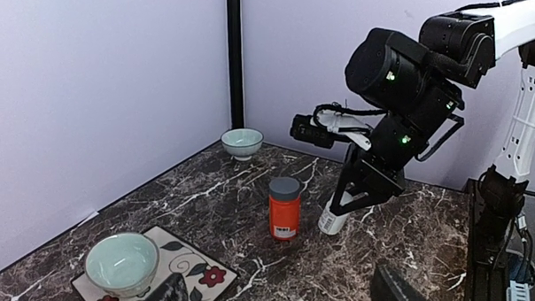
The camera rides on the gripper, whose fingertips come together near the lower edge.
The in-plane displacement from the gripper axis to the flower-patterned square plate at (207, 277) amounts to 111 mm to the left and 304 mm down.
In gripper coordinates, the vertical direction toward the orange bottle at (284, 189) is down.
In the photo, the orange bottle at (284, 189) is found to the right of the gripper.
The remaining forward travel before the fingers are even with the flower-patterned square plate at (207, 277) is 233 mm.
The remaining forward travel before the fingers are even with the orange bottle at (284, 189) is 346 mm.
